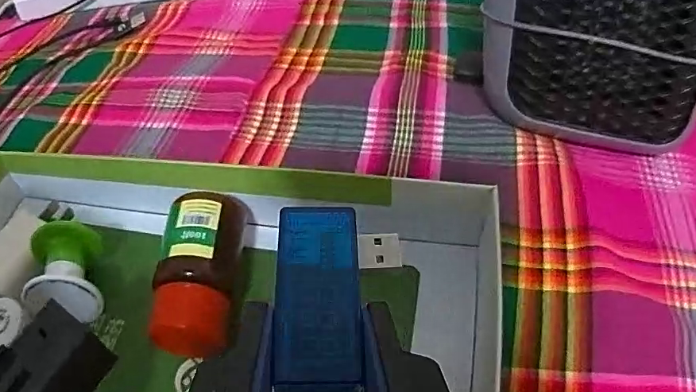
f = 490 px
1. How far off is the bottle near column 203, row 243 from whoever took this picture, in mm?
164mm
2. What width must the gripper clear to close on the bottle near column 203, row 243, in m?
0.03m
